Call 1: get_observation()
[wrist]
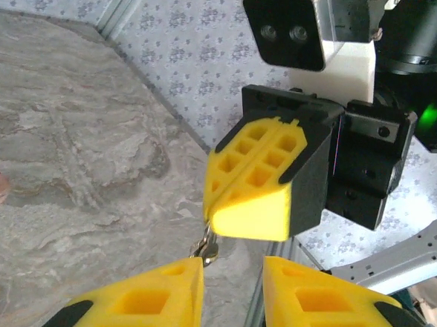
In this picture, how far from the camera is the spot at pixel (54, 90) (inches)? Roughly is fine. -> It's 20 inches away.
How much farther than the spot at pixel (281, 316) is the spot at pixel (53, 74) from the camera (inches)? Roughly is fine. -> Around 19 inches, I think.
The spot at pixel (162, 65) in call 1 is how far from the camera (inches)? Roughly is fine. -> About 29 inches.
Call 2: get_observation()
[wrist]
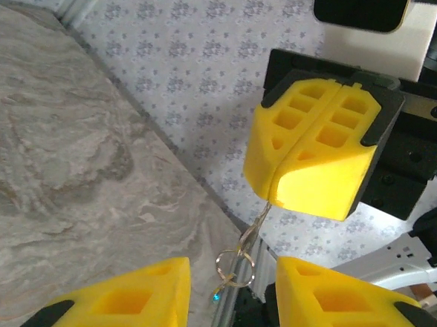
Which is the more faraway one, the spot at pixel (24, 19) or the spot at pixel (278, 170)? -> The spot at pixel (24, 19) is the farther one.
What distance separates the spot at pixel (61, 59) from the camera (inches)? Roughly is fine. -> It's 24 inches away.
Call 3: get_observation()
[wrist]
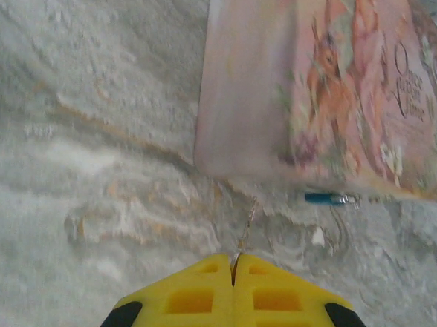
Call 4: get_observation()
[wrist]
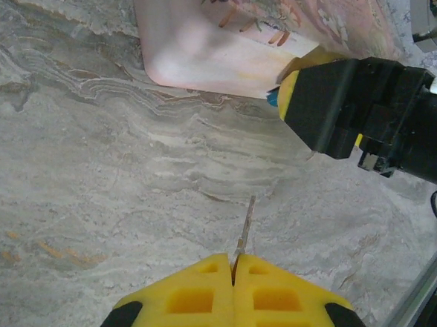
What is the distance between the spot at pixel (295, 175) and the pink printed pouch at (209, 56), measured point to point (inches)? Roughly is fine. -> 6 inches or so.
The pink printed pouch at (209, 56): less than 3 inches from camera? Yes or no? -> no
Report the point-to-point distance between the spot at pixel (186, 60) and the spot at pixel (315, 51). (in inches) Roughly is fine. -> Straight line: 3 inches.
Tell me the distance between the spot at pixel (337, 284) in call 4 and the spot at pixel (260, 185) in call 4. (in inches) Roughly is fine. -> It's about 5 inches.
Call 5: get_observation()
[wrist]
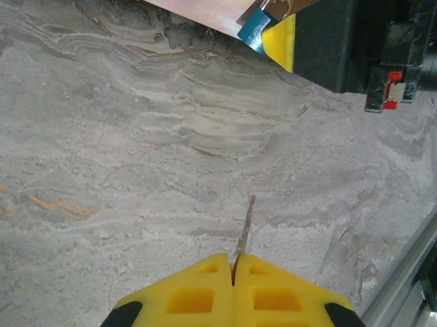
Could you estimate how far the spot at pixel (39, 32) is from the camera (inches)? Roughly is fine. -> Approximately 6 inches.
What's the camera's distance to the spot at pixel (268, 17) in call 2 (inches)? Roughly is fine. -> It's 24 inches away.
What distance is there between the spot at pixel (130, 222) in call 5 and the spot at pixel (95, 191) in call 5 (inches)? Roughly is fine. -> They're about 1 inch apart.
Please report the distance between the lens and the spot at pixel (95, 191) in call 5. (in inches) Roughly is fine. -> Depth: 6 inches.
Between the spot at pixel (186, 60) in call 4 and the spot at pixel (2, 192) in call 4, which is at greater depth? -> That would be the spot at pixel (186, 60) in call 4.
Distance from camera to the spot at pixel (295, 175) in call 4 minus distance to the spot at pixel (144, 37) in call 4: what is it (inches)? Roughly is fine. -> Roughly 3 inches farther from the camera.
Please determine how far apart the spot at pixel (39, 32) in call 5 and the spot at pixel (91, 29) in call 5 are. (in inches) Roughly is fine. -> Straight line: 1 inch.
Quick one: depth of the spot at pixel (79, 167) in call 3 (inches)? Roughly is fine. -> Somewhere near 6 inches.
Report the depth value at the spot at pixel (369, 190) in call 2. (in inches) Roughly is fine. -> It's about 5 inches away.
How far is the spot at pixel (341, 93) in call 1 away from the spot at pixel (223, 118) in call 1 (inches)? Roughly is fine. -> It comes to 24 inches.
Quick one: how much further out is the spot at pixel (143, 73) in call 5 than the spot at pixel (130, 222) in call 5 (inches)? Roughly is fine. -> Around 1 inch, I think.
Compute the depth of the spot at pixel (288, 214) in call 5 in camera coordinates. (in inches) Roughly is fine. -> 10 inches from the camera.
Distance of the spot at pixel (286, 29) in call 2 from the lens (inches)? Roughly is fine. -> Estimated at 24 inches.
